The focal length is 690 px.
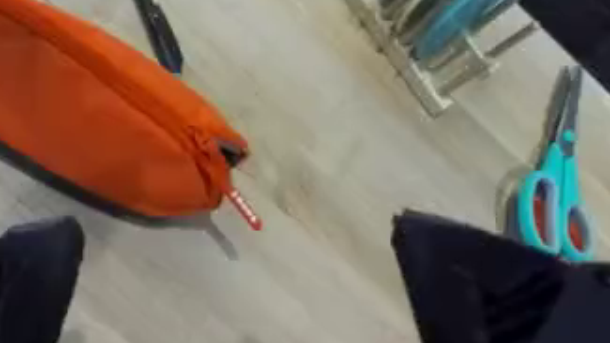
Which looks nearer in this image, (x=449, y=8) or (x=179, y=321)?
(x=179, y=321)

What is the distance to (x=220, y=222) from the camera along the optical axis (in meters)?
0.46

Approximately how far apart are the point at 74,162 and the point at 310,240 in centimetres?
18.0

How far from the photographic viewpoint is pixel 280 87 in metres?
0.51

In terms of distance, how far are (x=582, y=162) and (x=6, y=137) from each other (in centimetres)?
47.7

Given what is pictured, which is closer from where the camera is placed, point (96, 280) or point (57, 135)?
point (57, 135)

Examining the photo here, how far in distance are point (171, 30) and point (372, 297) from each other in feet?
0.77

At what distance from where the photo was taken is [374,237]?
0.51 meters

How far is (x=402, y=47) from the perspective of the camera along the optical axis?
1.807 ft

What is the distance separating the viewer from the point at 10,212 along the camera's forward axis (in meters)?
0.40

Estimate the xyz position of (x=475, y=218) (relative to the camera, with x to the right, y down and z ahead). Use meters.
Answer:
(0.132, 0.037, 0.555)

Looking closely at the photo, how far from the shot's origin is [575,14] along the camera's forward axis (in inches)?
80.56

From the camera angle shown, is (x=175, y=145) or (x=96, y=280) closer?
(x=175, y=145)

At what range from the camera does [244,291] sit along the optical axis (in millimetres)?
453

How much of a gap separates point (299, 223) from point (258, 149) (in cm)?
6.1

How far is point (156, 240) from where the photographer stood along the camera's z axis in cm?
43.6

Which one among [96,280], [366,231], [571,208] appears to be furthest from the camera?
[571,208]

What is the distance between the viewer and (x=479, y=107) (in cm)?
59.0

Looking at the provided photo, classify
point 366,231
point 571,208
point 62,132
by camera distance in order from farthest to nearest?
point 571,208 → point 366,231 → point 62,132

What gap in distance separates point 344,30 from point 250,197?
0.543ft

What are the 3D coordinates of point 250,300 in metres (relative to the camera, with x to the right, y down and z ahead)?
(-0.036, 0.086, 0.453)

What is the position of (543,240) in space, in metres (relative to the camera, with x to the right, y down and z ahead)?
(0.180, 0.053, 0.546)

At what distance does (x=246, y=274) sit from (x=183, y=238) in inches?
1.95
